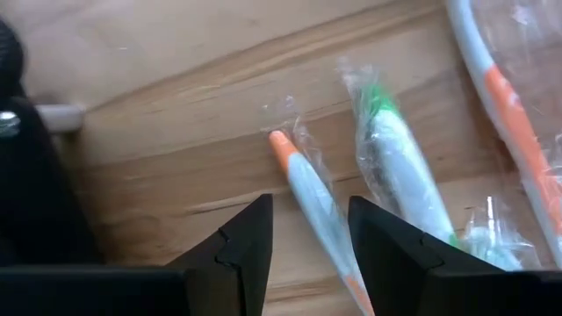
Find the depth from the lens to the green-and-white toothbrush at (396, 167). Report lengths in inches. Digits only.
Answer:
3.9
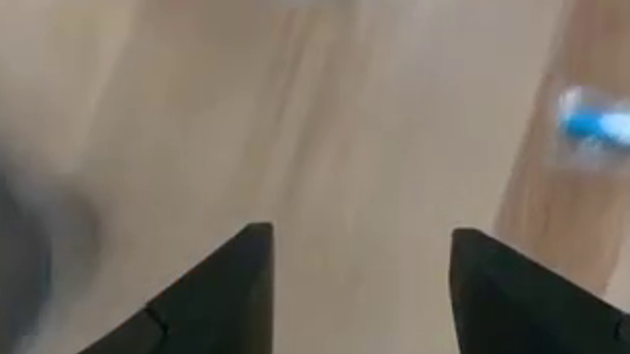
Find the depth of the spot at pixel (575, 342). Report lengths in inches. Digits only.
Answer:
2.7
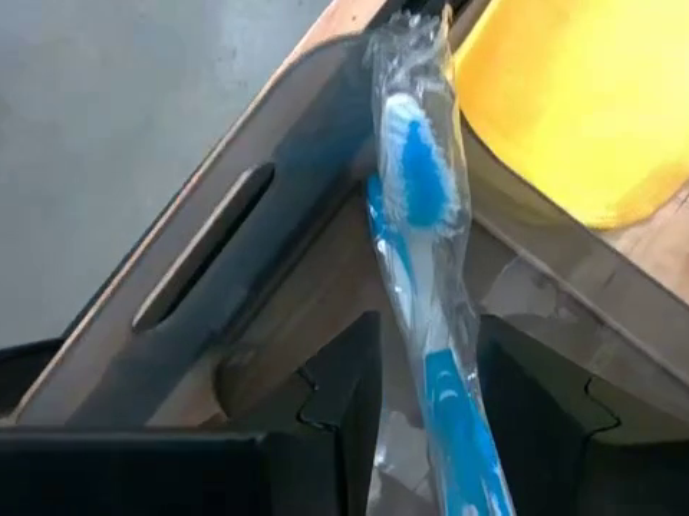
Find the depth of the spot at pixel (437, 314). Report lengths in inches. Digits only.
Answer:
4.6
